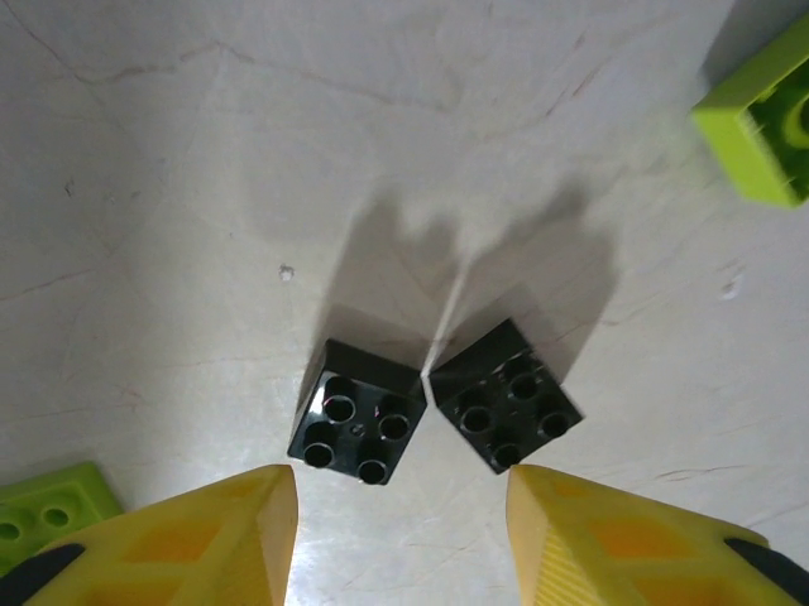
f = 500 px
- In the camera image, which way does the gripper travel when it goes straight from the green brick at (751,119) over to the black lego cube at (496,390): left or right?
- left
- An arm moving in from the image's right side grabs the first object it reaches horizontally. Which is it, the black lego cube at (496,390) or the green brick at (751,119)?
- the green brick
